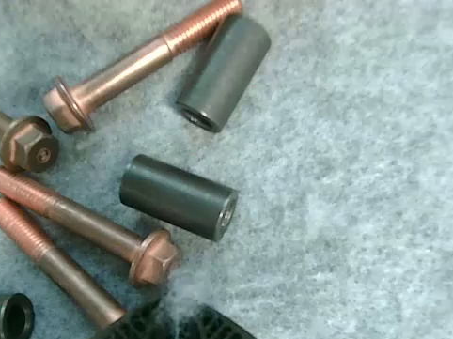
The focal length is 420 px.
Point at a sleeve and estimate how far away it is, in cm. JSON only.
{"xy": [179, 197], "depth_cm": 12.4}
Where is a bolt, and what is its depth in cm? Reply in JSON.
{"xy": [85, 219], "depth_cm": 13.7}
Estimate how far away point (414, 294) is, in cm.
12.9
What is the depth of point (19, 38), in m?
0.16
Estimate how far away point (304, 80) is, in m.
0.14
